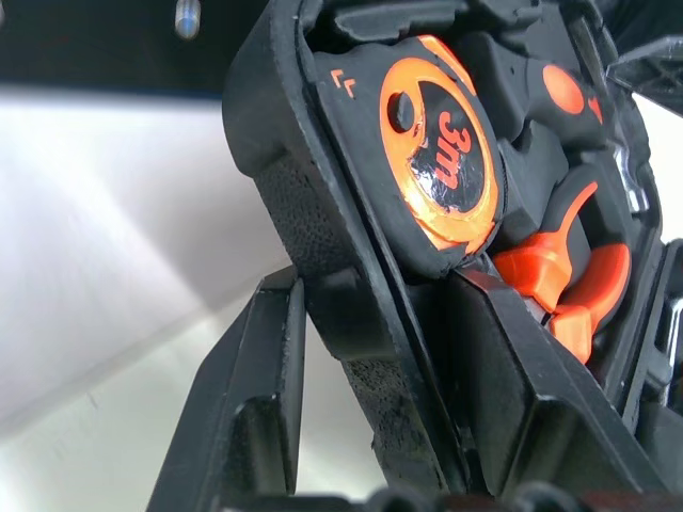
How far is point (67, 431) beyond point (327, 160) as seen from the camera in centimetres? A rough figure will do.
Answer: 5 centimetres.
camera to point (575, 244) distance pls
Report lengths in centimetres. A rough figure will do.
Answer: 14 centimetres.
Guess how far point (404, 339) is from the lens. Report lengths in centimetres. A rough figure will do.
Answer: 8 centimetres.
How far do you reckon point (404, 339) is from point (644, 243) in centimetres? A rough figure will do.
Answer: 13 centimetres.
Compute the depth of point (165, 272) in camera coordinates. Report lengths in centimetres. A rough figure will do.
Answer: 17 centimetres.
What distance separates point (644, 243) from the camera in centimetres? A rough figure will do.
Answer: 16 centimetres.
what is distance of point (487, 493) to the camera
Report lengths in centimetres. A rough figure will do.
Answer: 7 centimetres.
